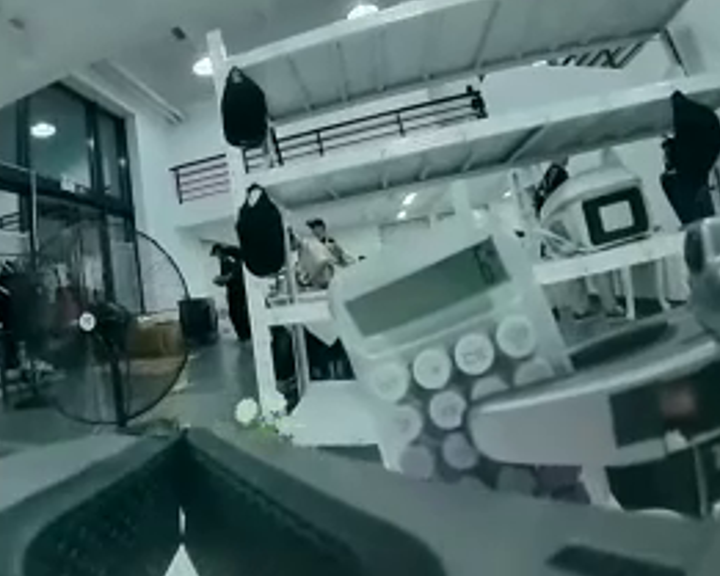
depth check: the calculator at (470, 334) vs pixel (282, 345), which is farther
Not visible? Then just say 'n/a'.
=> pixel (282, 345)
